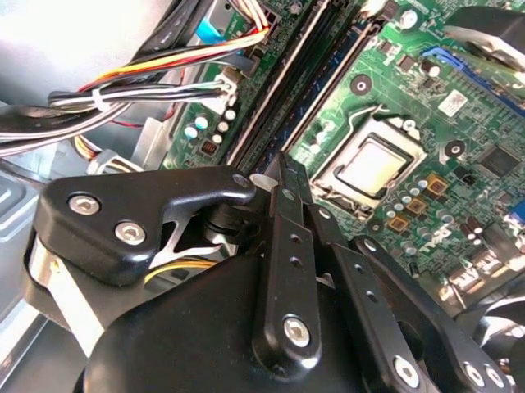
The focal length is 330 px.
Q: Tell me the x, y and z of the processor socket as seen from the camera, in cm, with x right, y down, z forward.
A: [7.2, -2.3, 20.4]
